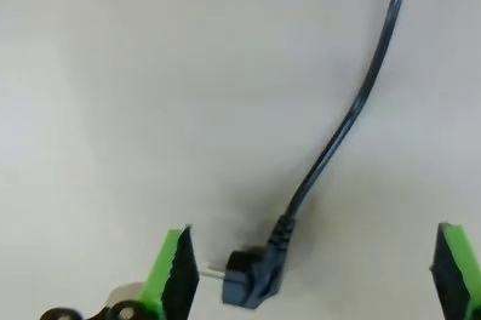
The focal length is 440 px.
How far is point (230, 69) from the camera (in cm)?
29.1
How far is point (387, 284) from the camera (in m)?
0.279
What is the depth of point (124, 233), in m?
0.302
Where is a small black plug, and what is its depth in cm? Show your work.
Position in the image: (256, 269)
Edge pixels: (231, 253), (282, 266)
Size in pixels = sqrt((282 - 231)^2 + (266 - 253)^2) = 53 px
True size: about 3.4 cm
Depth = focal length * true size / size in pixels = 440 * 3.4 / 53 = 28.2 cm
